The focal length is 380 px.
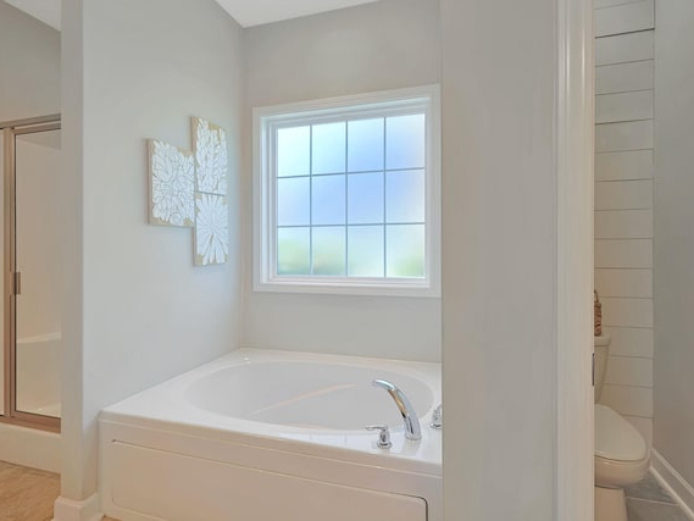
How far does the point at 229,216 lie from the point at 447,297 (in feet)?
6.56

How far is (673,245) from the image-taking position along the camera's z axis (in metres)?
1.83

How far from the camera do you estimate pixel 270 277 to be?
278cm

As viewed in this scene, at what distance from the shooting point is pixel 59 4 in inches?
98.0

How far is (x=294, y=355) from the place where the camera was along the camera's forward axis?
2570 mm

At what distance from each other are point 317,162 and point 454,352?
204 centimetres

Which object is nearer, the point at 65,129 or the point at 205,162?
the point at 65,129

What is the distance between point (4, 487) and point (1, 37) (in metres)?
2.74

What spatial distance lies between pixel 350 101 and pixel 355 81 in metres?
0.14

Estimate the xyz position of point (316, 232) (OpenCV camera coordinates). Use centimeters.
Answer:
(-22, -20, 274)

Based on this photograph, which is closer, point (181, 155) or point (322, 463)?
point (322, 463)

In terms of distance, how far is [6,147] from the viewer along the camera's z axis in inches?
91.6

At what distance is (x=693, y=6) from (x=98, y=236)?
2.90 metres

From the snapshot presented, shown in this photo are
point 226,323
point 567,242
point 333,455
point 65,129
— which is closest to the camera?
point 567,242

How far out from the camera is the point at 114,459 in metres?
1.70

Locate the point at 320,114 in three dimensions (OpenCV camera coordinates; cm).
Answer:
(-18, -102, 265)

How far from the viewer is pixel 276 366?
96.9 inches

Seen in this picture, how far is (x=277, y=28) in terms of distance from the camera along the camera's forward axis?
2679 mm

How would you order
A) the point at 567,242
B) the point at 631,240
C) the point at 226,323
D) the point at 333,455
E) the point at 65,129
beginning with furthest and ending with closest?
the point at 226,323, the point at 631,240, the point at 65,129, the point at 333,455, the point at 567,242

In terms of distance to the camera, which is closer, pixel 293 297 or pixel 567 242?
pixel 567 242

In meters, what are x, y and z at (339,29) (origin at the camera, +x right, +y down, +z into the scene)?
(-0.05, -1.54, 2.53)

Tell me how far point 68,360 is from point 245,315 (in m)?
1.21

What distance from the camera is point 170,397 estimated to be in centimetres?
187
